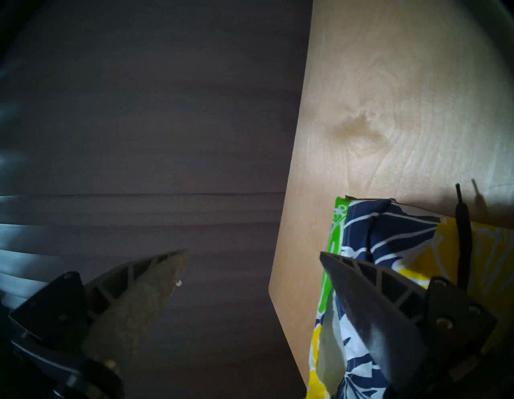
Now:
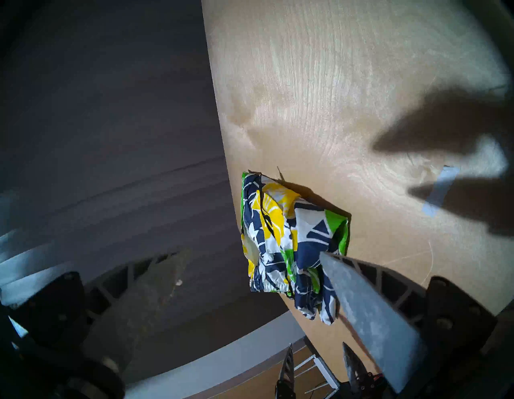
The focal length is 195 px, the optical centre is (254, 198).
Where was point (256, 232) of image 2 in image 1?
hidden
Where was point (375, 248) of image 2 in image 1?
out of view
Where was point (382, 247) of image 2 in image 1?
out of view
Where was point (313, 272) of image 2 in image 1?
out of view
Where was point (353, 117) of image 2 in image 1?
out of view
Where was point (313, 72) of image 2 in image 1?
out of view
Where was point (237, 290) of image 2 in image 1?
[230, 356]
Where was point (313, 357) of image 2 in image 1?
out of view
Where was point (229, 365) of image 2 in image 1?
out of view
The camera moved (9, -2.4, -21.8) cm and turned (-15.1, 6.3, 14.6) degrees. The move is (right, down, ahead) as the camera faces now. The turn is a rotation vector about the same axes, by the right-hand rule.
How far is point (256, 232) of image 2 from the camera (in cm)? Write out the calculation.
In image 1: hidden, so can't triangulate
Estimated depth ≈ 36.2 cm
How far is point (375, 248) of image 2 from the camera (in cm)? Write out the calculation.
In image 1: out of view, so can't triangulate
Estimated depth ≈ 19.3 cm
